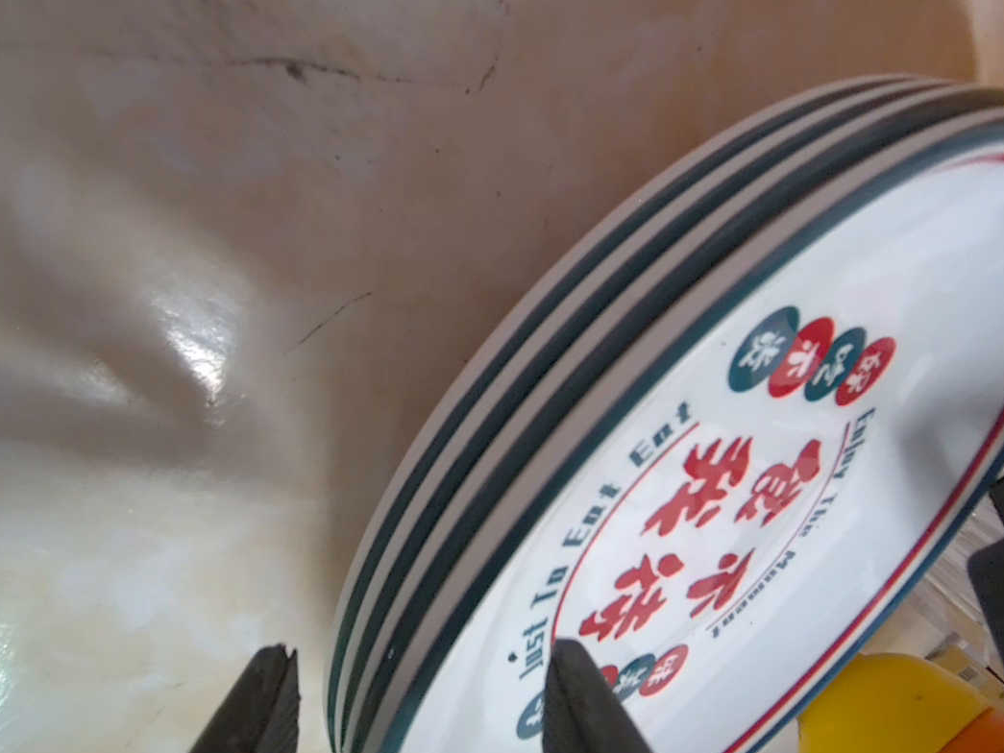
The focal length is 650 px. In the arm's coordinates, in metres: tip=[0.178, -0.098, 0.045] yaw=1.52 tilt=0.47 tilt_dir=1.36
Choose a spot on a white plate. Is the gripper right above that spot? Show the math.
White plate: pixel (944, 246)
Going straight down, the gripper lands at: (378, 635)
Offset right in the picture ≈ 0.114 m
Offset up in the picture ≈ 0.042 m
Picture right, in the arm's axes = (cos(yaw), sin(yaw)) = (cos(1.52), sin(1.52)) = (0.051, 0.999)
Picture up, in the arm's axes = (-sin(yaw), cos(yaw)) = (-0.999, 0.051)
Move = offset right * picture right + offset up * picture up = 0.114 * (0.051, 0.999) + 0.042 * (-0.999, 0.051) = (-0.036, 0.116) m
Target = tip + move = (0.178, -0.098) + (-0.036, 0.116) = (0.142, 0.018) m
Distance to move = sqrt((-0.036)^2 + 0.116^2) = 0.121 m
Lined up (within 0.02 m)? 0.121 >= 0.02, so no
